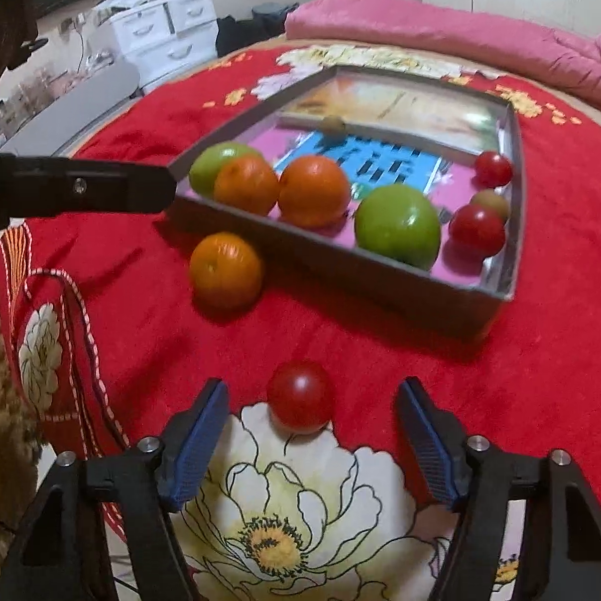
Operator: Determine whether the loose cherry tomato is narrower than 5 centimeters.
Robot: yes
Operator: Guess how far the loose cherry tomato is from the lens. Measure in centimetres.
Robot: 11.6 centimeters
